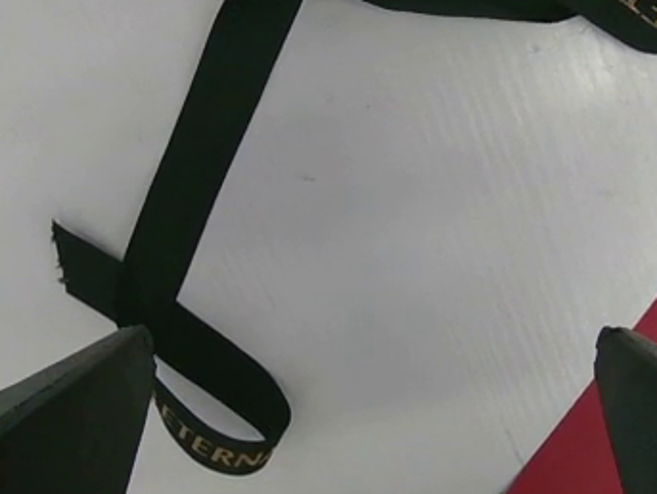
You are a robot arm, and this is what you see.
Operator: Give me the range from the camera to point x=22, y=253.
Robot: About 31.2 cm.
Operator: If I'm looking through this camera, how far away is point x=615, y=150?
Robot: About 24.4 cm.
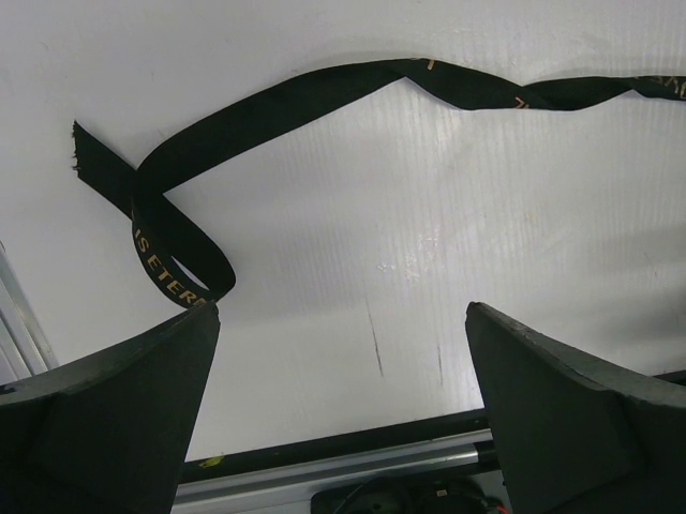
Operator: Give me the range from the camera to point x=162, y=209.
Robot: About 24.0 cm.
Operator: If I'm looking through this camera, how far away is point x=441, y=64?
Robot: About 21.7 cm.
